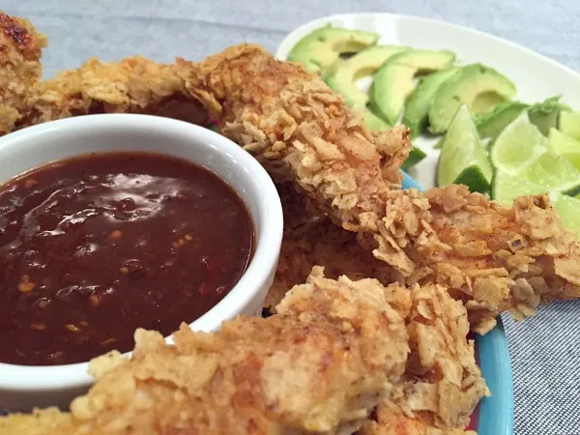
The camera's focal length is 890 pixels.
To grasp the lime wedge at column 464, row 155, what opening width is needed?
25mm.
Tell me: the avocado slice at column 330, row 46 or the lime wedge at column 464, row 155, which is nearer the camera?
The lime wedge.
